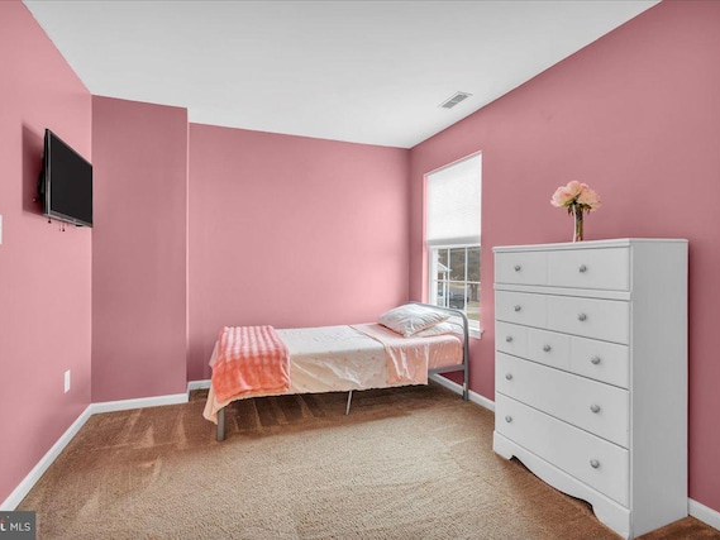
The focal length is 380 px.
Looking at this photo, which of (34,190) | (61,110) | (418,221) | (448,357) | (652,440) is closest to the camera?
(652,440)

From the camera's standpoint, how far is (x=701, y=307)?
200cm

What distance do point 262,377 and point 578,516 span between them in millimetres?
2134

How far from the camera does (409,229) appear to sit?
4.92 metres

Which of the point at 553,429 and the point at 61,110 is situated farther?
the point at 61,110

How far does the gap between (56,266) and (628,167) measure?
3792 millimetres

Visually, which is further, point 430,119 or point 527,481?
point 430,119

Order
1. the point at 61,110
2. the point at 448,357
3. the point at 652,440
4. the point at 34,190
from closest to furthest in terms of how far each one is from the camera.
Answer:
the point at 652,440
the point at 34,190
the point at 61,110
the point at 448,357

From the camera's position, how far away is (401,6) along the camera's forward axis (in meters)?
2.17

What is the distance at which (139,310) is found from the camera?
11.2ft

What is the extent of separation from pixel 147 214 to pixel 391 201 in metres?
2.76

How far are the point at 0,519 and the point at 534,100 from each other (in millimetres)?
4196

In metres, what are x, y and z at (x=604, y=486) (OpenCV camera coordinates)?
(1.23, 1.09, 1.93)

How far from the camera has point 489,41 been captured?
8.19 feet

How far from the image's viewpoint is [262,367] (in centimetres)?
289

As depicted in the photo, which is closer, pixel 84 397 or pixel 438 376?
pixel 84 397

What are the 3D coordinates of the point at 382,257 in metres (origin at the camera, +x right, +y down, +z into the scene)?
(0.28, -0.16, 4.80)

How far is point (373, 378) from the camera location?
328 centimetres

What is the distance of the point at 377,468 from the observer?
2444mm

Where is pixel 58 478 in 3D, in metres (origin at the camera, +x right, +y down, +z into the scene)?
(-1.82, 1.26, 2.25)

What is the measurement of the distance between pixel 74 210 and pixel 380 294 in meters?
3.20

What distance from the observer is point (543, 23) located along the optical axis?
2.32 metres

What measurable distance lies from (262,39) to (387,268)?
295cm
